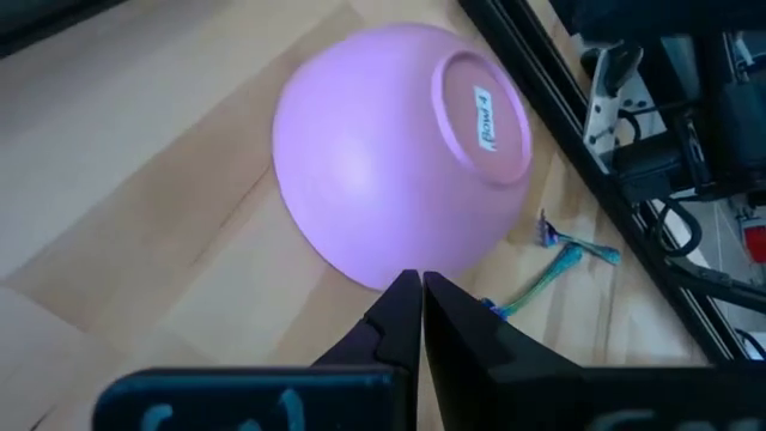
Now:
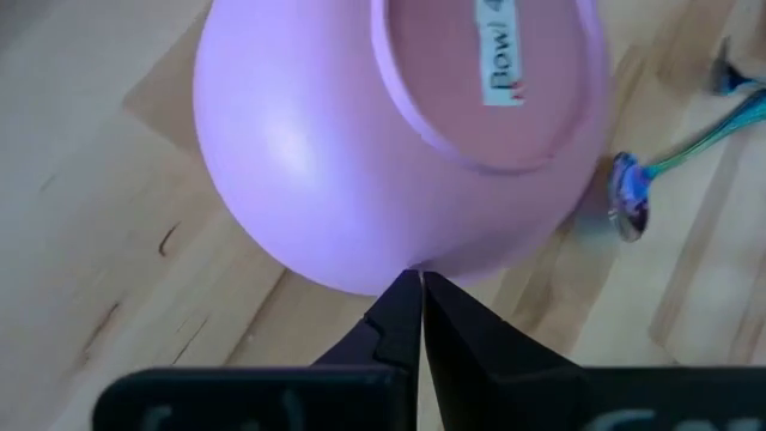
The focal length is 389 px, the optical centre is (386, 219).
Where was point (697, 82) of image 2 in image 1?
[528, 238]
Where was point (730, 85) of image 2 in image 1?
[551, 239]
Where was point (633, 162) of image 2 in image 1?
[492, 304]
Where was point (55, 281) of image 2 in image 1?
out of view
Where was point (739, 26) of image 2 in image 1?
[550, 197]
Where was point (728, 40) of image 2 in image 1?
[544, 206]
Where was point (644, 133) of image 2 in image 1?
[496, 280]
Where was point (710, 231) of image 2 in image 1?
hidden
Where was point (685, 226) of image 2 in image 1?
hidden
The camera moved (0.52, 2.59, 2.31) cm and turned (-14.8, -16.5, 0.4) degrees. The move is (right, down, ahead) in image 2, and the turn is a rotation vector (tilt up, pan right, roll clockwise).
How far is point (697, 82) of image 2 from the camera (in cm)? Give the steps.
In image 1: (528, 238)
Lens distortion: small
Without the rotation = (528, 238) rotated by (14.8, 16.5, -0.4) degrees = (680, 128)
Disparity in y = 128 - 82 = 46 px
Pixels from centre = 128 - 219 = -91 px
Depth = (focal length * move down - pixels from centre * move ahead) / disparity = (389 * 2.59 - (-91) * 2.31) / 46 = (1007.51 - (-210.21)) / 46 = 1217.72 / 46 = 26.5 cm
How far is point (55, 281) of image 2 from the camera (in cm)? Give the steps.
In image 1: out of view, so can't triangulate
Estimated depth ≈ 13.2 cm
